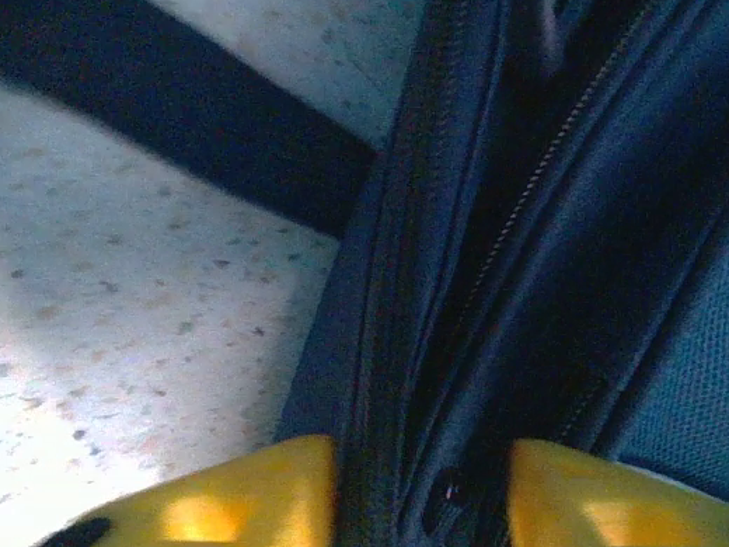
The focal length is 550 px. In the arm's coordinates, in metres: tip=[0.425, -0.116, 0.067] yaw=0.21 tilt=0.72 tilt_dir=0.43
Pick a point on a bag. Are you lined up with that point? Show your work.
Bag: at (600, 257)
Where the gripper would land if lowered straight down: (278, 354)
Error right in the picture ≈ 0.056 m
Error up in the picture ≈ 0.025 m
Picture right, in the arm's axes = (cos(yaw), sin(yaw)) = (cos(0.21), sin(0.21)) = (0.978, 0.208)
Picture up, in the arm's axes = (-sin(yaw), cos(yaw)) = (-0.208, 0.978)
Move = error right × picture right + error up × picture up = 0.056 × (0.978, 0.208) + 0.025 × (-0.208, 0.978) = (0.050, 0.036) m
New position = tip + move = (0.425, -0.116) + (0.050, 0.036) = (0.475, -0.080) m
Distance to move = √(0.050² + 0.036²) = 0.062 m
Lined up (within 0.02 m)? 0.062 ≥ 0.02, so no
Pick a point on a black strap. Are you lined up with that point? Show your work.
Black strap: at (55, 25)
Where the gripper would land if lowered straight down: (278, 354)
Error right in the picture ≈ -0.034 m
Error up in the picture ≈ 0.072 m
Picture right, in the arm's axes = (cos(yaw), sin(yaw)) = (cos(0.21), sin(0.21)) = (0.978, 0.208)
Picture up, in the arm's axes = (-sin(yaw), cos(yaw)) = (-0.208, 0.978)
Move = error right × picture right + error up × picture up = -0.034 × (0.978, 0.208) + 0.072 × (-0.208, 0.978) = (-0.048, 0.063) m
New position = tip + move = (0.425, -0.116) + (-0.048, 0.063) = (0.377, -0.053) m
Distance to move = √((-0.048)² + 0.063²) = 0.079 m
Lined up (within 0.02 m)? 0.079 ≥ 0.02, so no
